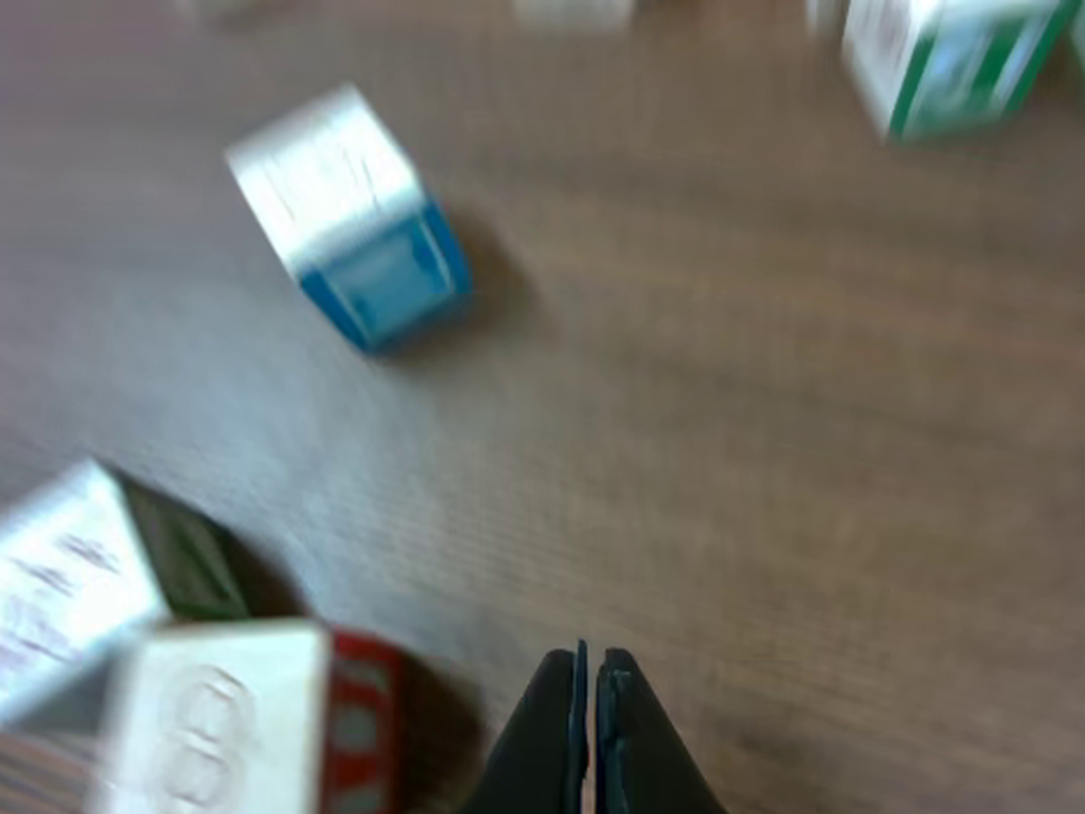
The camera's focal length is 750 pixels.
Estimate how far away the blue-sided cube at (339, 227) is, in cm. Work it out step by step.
Actual span ≈ 2.9 cm
Edges: (282, 262), (418, 182)
Span in the image = sqrt((418 - 282)^2 + (262 - 182)^2) = 158 px
Distance from the camera = focal length * actual span / span in the image = 750 * 2.9 / 158 = 13.8 cm
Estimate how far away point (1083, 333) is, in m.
0.140
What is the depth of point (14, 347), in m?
0.175
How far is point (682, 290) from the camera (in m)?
0.156
